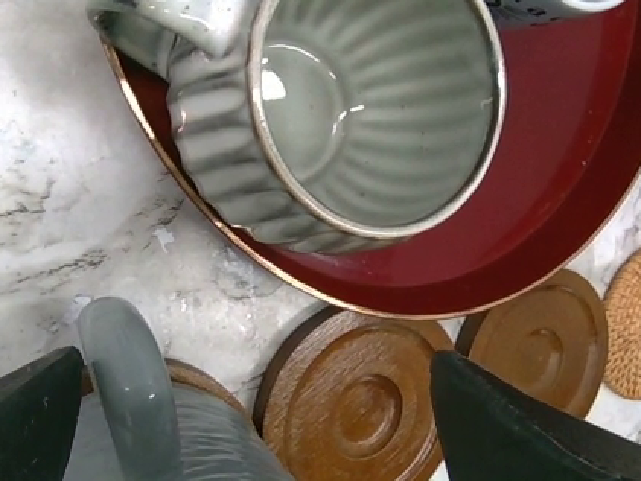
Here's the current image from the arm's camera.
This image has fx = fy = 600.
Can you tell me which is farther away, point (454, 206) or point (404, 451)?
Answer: Point (404, 451).
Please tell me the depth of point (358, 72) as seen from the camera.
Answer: 24.3 centimeters.
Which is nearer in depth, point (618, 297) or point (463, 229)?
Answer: Point (463, 229).
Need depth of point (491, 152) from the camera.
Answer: 19.4 centimeters.
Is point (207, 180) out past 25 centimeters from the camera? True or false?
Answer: False.
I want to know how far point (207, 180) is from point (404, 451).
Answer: 17.5 centimeters.
